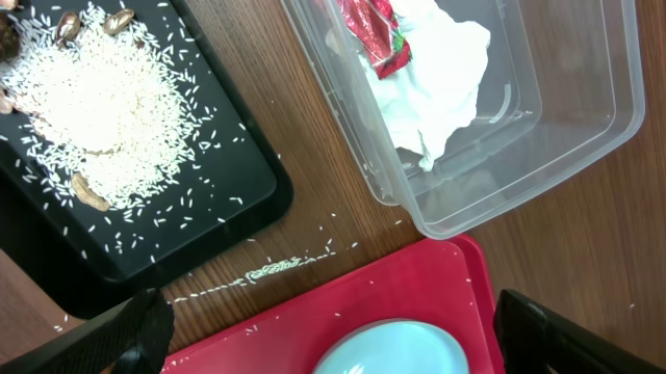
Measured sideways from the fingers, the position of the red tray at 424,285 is 9.5 cm right.
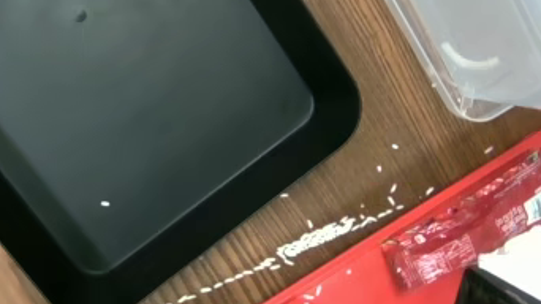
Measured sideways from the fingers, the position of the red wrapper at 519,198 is 19.4 cm right.
